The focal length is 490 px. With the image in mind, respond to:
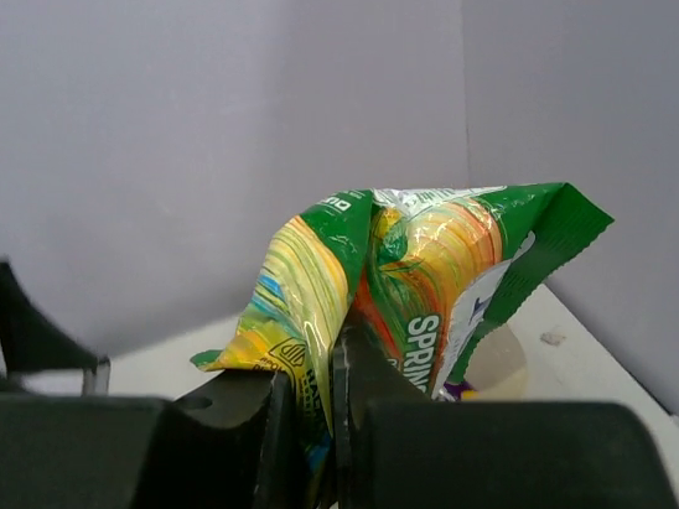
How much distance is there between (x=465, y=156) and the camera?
0.83 m

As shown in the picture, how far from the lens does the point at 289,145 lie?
0.73 meters

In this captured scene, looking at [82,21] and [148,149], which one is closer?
[82,21]

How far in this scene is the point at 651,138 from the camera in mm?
457

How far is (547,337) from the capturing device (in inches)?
26.54

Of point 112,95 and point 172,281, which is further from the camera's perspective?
point 172,281

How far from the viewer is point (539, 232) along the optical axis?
154 mm

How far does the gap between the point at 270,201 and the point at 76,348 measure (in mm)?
410

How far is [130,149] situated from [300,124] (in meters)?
0.24

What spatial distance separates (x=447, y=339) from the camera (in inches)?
5.85

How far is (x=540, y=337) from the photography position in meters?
0.68

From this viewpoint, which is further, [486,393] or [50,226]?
[50,226]

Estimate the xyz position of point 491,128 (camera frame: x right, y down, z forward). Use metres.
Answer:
(0.230, -0.191, 0.731)

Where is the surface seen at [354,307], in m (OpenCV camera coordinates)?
(0.004, 0.014, 0.131)

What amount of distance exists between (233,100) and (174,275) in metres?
0.31

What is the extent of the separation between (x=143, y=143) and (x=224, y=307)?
329 mm

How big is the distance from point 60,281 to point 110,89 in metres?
0.32

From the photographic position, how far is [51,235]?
2.308 feet

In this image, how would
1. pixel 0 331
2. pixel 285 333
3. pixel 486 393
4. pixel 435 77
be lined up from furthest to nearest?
pixel 435 77, pixel 486 393, pixel 0 331, pixel 285 333

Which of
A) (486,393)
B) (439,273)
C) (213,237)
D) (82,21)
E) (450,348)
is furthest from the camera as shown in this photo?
(213,237)

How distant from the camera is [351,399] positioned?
7.7 centimetres

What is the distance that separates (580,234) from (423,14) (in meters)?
0.61

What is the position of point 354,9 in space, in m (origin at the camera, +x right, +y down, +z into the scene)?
(0.021, -0.326, 0.644)
